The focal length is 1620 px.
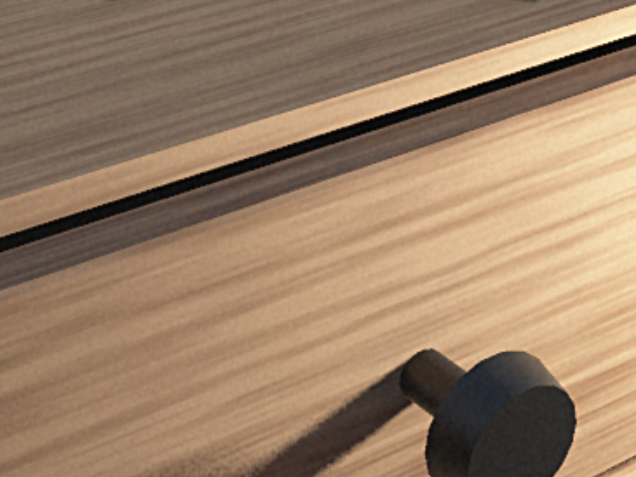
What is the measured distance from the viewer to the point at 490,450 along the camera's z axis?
0.869ft

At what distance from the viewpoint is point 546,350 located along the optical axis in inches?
12.13

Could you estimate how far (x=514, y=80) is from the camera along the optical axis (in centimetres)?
40.5

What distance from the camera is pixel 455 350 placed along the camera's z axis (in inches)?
11.54

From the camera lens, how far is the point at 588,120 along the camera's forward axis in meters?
0.29

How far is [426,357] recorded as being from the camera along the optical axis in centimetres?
28.6

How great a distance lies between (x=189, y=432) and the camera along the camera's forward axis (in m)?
0.26

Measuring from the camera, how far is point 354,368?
0.918 feet
